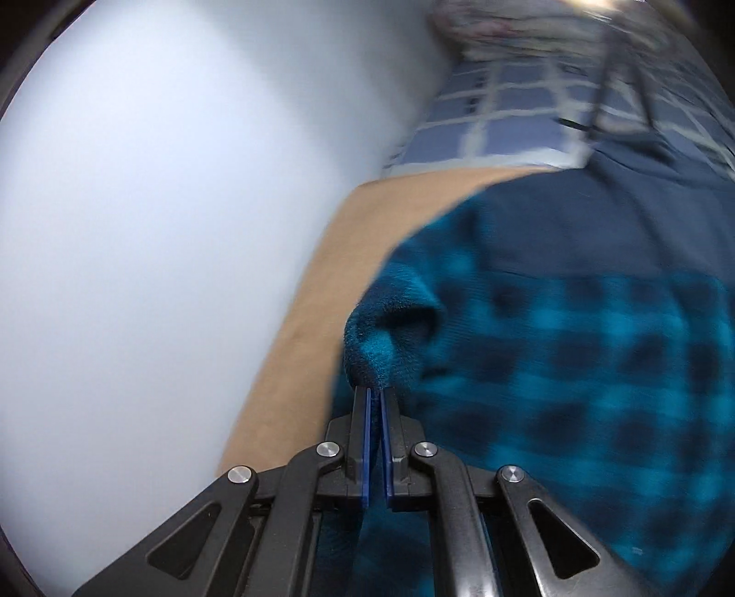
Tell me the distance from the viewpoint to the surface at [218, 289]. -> About 27.0 centimeters
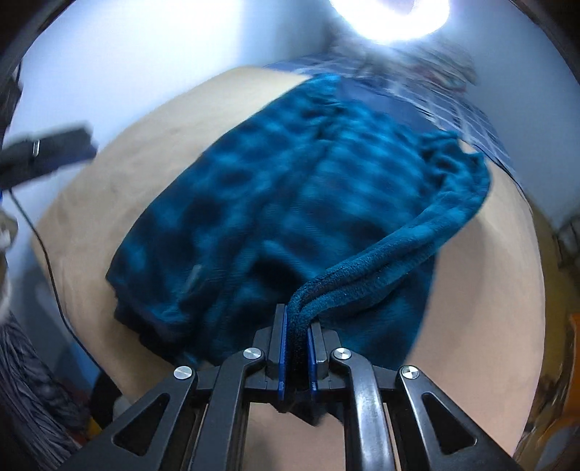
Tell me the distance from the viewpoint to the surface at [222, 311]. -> About 16.0 centimeters
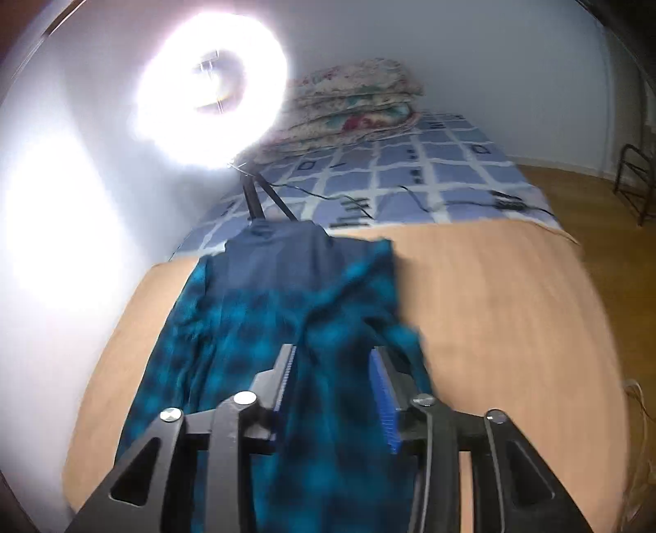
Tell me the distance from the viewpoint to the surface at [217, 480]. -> About 4.3 centimeters
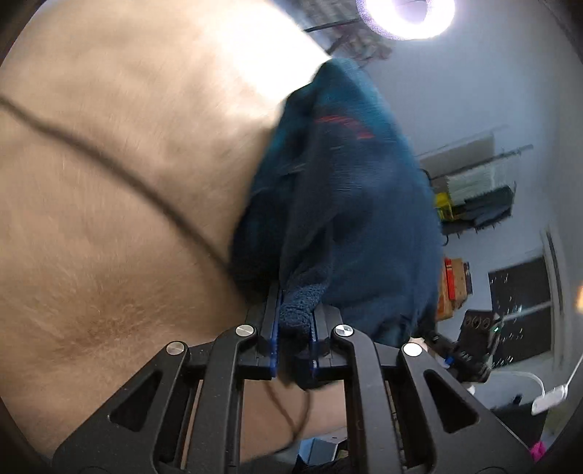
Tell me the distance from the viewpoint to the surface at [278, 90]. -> About 24.1 centimeters
